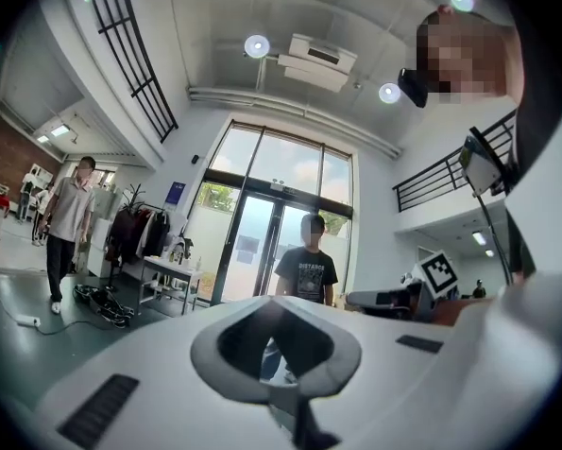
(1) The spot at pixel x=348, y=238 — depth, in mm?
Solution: 3032 mm
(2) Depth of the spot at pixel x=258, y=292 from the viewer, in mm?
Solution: 2480 mm
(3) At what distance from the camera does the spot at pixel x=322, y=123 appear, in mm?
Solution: 3221 mm
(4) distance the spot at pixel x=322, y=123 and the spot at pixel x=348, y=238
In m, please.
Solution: 2.985 m
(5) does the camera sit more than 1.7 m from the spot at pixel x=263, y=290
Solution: yes
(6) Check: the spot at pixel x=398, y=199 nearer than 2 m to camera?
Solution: no
